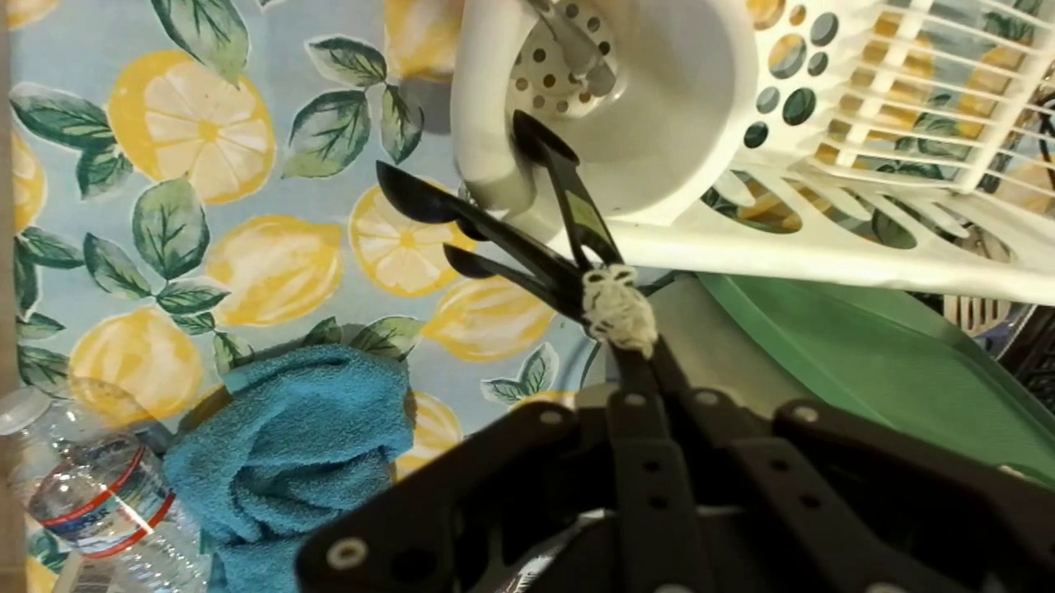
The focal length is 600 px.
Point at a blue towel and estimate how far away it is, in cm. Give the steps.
Location: (283, 459)
Opposite edges: (210, 540), (372, 355)
Span in pixels = sqrt((372 - 210)^2 + (540 - 355)^2) = 246 px
Real span: about 16.0 cm
Distance from the camera = focal length * real span / span in pixels = 600 * 16.0 / 246 = 39.0 cm
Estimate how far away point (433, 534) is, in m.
0.09
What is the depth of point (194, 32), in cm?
28.2
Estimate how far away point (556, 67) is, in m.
0.32
